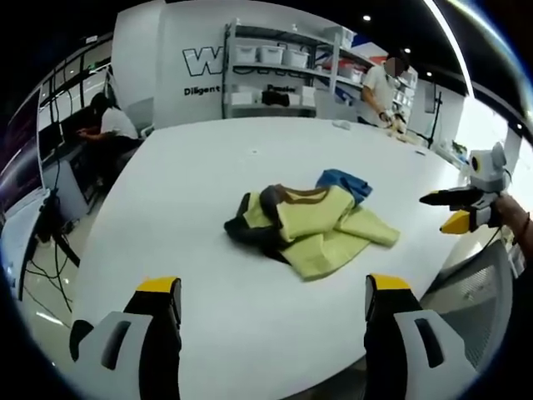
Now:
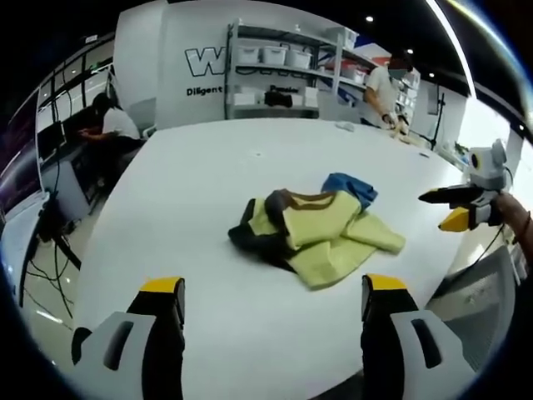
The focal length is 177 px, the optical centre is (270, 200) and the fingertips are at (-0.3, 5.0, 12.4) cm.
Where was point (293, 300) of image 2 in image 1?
[288, 292]
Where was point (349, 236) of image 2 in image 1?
[342, 229]
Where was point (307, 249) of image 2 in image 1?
[301, 241]
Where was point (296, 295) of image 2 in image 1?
[291, 287]
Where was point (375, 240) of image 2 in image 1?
[368, 233]
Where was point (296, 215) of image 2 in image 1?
[290, 209]
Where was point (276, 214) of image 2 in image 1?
[271, 208]
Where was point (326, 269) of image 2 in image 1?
[319, 261]
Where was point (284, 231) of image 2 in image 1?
[278, 224]
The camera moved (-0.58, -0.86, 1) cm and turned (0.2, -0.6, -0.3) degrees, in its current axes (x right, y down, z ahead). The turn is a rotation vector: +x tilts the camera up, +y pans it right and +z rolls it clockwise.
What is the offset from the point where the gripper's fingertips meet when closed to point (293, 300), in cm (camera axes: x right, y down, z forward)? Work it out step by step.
Match in image 1: (288, 292)
Lens distortion: too large to triangulate
Depth ~ 20.7 cm
Right of the camera ~ 3.1 cm
Down from the camera ~ 13.3 cm
From the fingertips = (right, down, depth) - fingertips = (3.1, 13.3, 20.7) - (-0.3, 5.0, 12.4) = (3.4, 8.3, 8.3) cm
Would closing now pinch that exact spot? no
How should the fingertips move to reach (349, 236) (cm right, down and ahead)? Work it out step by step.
Match in image 1: (342, 229)
Lens distortion: small
With the camera's turn undone = (342, 229) rotated by (-0.2, 0.6, 0.3) degrees = (344, 230)
Parallax in y = 230 - 236 = -6 px, too small to triangulate
Depth ~ 29.2 cm
Right of the camera ~ 14.2 cm
Down from the camera ~ 6.5 cm
From the fingertips = (right, down, depth) - fingertips = (14.2, 6.5, 29.2) - (-0.3, 5.0, 12.4) = (14.5, 1.5, 16.8) cm
Would closing now pinch that exact spot? no
